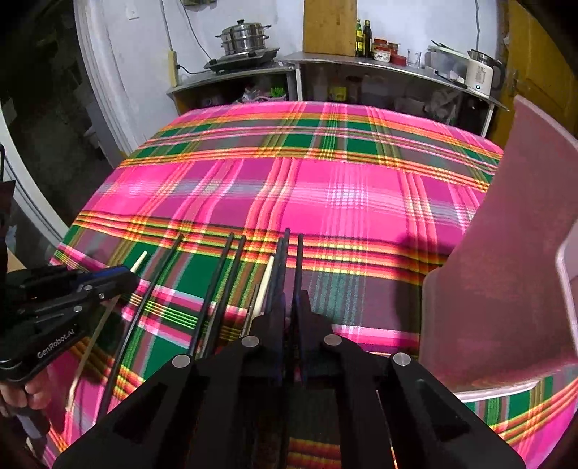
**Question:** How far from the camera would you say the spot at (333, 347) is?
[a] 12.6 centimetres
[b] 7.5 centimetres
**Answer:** b

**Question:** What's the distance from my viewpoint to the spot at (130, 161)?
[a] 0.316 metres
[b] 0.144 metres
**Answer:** a

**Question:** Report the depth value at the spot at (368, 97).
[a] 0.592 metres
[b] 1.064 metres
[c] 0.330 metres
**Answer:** b

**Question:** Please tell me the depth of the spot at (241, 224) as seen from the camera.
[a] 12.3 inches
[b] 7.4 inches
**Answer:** b

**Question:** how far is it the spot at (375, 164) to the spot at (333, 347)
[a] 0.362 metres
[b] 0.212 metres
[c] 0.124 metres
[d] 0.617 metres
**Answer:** b

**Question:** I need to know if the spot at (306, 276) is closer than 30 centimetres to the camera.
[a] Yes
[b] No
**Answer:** a

